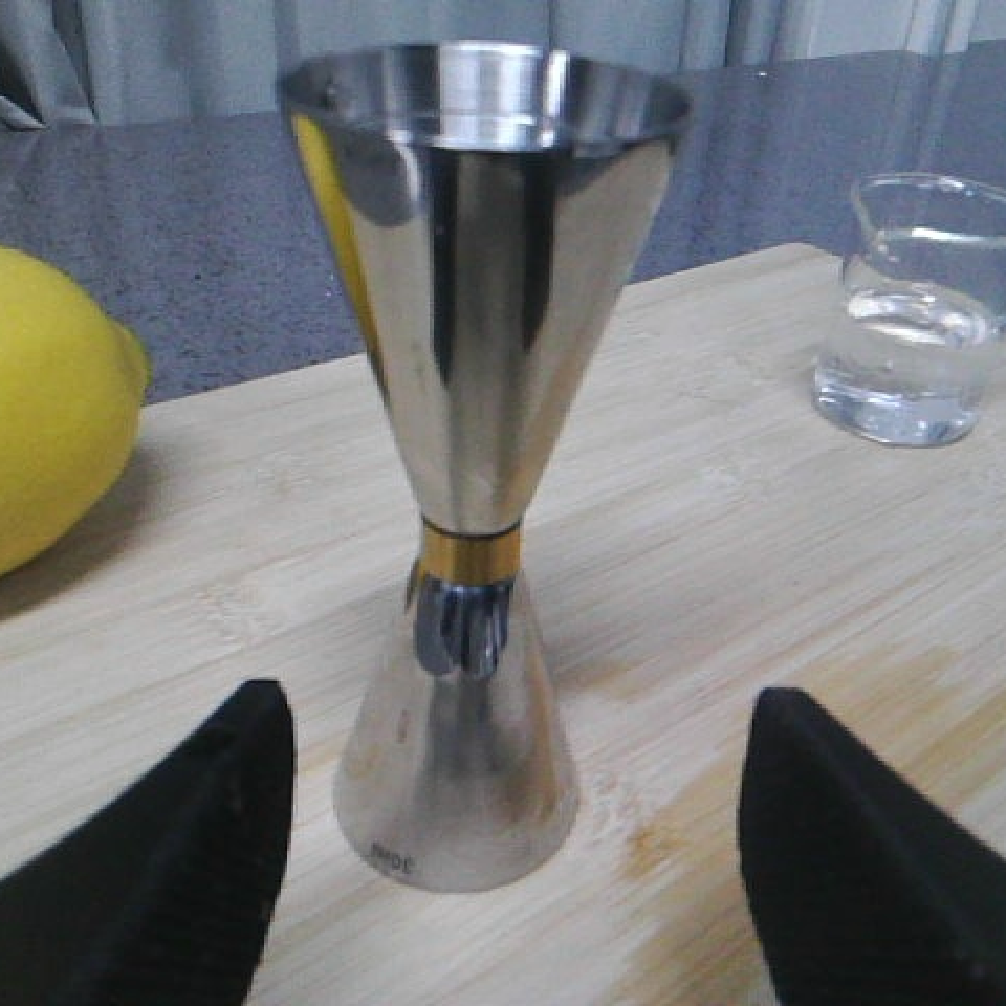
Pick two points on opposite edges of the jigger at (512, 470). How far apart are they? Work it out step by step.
Real size ≈ 12.1 cm
Edges: (480, 43), (542, 864)
Size in pixels = √((542 − 480)² + (864 − 43)²) = 823 px
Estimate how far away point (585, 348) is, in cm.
12.5
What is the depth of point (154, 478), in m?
0.247
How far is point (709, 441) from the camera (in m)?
0.279
